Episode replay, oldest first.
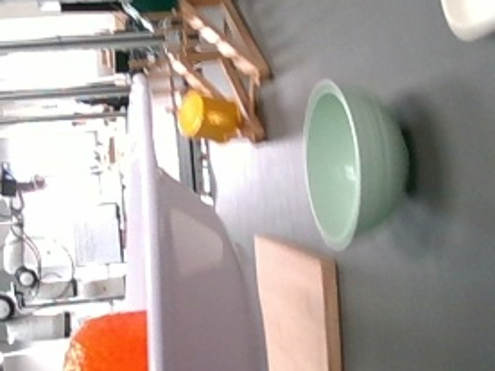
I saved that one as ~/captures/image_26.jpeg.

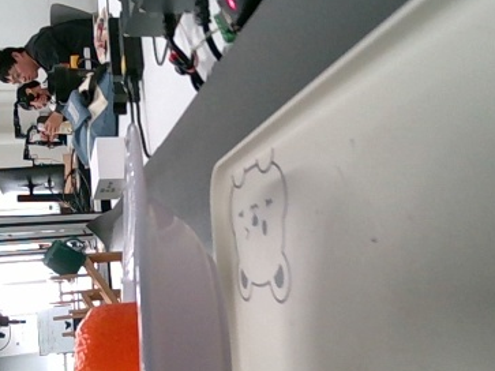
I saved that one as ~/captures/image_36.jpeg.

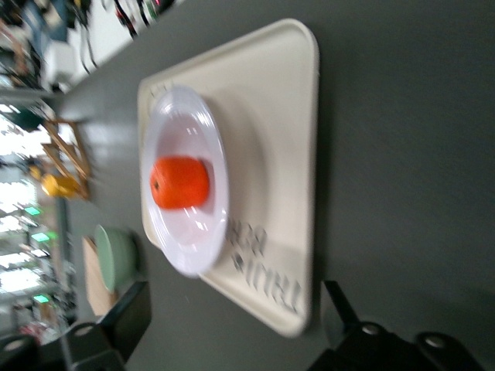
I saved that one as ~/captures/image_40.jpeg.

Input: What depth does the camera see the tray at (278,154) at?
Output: From the lens, the tray at (278,154) is about 268 millimeters away.
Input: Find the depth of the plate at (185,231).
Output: The plate at (185,231) appears at a camera distance of 399 millimeters.
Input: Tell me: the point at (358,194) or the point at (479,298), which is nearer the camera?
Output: Of the point at (358,194) and the point at (479,298), the camera is closer to the point at (479,298).
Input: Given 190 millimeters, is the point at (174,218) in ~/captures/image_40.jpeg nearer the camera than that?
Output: No.
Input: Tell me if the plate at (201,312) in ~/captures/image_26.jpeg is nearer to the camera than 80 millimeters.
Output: No.
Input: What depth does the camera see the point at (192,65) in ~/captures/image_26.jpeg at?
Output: Judging by eye, the point at (192,65) in ~/captures/image_26.jpeg is 1151 millimeters from the camera.
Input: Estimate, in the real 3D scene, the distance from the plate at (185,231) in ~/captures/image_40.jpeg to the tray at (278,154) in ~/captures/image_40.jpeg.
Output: The actual distance between the plate at (185,231) in ~/captures/image_40.jpeg and the tray at (278,154) in ~/captures/image_40.jpeg is close to 193 millimeters.
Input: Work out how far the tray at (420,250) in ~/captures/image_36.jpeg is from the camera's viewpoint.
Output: The tray at (420,250) in ~/captures/image_36.jpeg lies at roughly 214 millimeters from the camera.
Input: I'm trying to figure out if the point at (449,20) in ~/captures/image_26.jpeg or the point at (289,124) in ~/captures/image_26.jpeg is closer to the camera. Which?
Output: Looking at the point at (449,20) in ~/captures/image_26.jpeg and the point at (289,124) in ~/captures/image_26.jpeg, the camera sits closer to the point at (449,20) in ~/captures/image_26.jpeg.
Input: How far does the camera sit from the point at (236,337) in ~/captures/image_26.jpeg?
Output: The distance from the camera to the point at (236,337) in ~/captures/image_26.jpeg is 184 millimeters.
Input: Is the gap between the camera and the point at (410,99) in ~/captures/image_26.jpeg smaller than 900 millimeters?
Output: Yes.
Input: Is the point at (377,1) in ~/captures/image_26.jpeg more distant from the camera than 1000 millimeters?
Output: No.
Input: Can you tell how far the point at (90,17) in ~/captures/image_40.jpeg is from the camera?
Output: Judging by eye, the point at (90,17) in ~/captures/image_40.jpeg is 793 millimeters from the camera.
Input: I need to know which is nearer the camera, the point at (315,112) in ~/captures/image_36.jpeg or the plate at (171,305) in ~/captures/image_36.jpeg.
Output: Between the point at (315,112) in ~/captures/image_36.jpeg and the plate at (171,305) in ~/captures/image_36.jpeg, the one closer to the camera is the plate at (171,305) in ~/captures/image_36.jpeg.
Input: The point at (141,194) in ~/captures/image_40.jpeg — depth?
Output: The z-distance from the camera to the point at (141,194) in ~/captures/image_40.jpeg is 561 millimeters.
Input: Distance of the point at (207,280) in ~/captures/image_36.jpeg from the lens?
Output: Looking through the camera, the point at (207,280) in ~/captures/image_36.jpeg is about 188 millimeters away.
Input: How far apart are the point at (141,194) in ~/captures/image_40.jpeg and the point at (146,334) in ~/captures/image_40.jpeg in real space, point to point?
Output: Going straight from the point at (141,194) in ~/captures/image_40.jpeg to the point at (146,334) in ~/captures/image_40.jpeg covers 295 millimeters.
